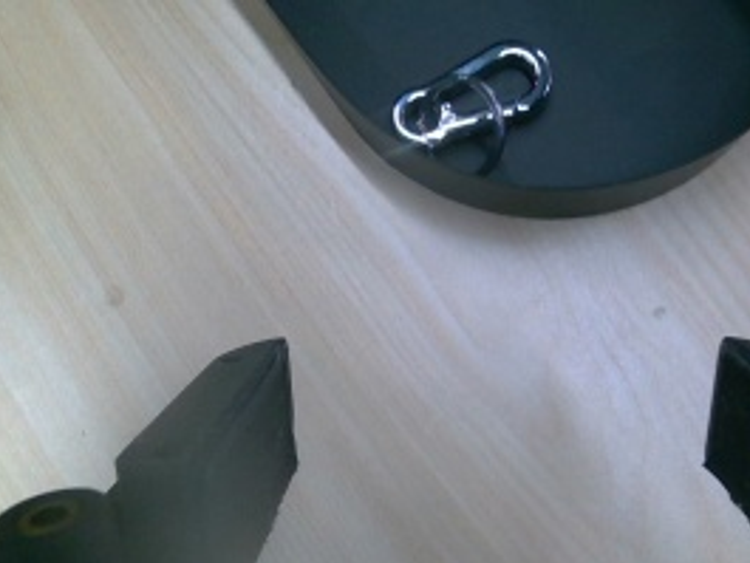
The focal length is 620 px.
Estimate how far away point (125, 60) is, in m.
0.19
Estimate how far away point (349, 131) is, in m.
0.19
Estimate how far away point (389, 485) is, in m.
0.18
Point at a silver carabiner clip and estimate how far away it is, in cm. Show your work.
Location: (431, 125)
Opposite edges: (458, 68), (490, 128)
Apparent size = √((490 − 458)² + (128 − 68)²) = 68 px
Real size ≈ 2.1 cm
Distance from the camera = focal length × real size / apparent size = 620 × 2.1 / 68 = 19.1 cm
